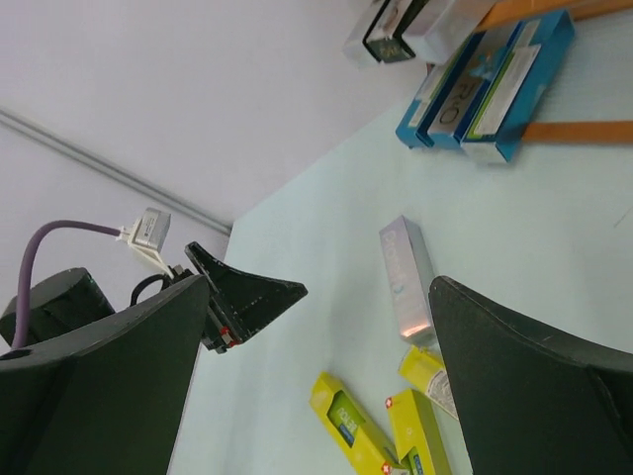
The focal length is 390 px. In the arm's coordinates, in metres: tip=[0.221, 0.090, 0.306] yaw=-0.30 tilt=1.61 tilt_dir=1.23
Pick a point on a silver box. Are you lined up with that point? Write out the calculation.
Silver box: at (407, 261)
Going straight down, the gripper lands at: (608, 429)
Offset right in the image ≈ -0.118 m
Offset up in the image ≈ 0.210 m
Image right, in the arm's axes = (cos(yaw), sin(yaw)) = (cos(-0.30), sin(-0.30)) = (0.955, -0.296)
Image up, in the arm's axes = (-sin(yaw), cos(yaw)) = (0.296, 0.955)
Move = offset right × image right + offset up × image up = -0.118 × (0.955, -0.296) + 0.210 × (0.296, 0.955) = (-0.051, 0.235) m
Goal = tip + move = (0.221, 0.090) + (-0.051, 0.235) = (0.170, 0.325) m
Distance to move = √((-0.051)² + 0.235²) = 0.240 m
Lined up (within 0.02 m)? 0.240 ≥ 0.02, so no
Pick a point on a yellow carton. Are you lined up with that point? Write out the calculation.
Yellow carton: at (413, 425)
Going straight down, the gripper lands at: (608, 429)
Offset right in the image ≈ -0.152 m
Offset up in the image ≈ 0.029 m
Image right, in the arm's axes = (cos(yaw), sin(yaw)) = (cos(-0.30), sin(-0.30)) = (0.955, -0.296)
Image up, in the arm's axes = (-sin(yaw), cos(yaw)) = (0.296, 0.955)
Move = offset right × image right + offset up × image up = -0.152 × (0.955, -0.296) + 0.029 × (0.296, 0.955) = (-0.137, 0.073) m
Goal = tip + move = (0.221, 0.090) + (-0.137, 0.073) = (0.084, 0.163) m
Distance to move = √((-0.137)² + 0.073²) = 0.155 m
Lined up (within 0.02 m)? 0.155 ≥ 0.02, so no
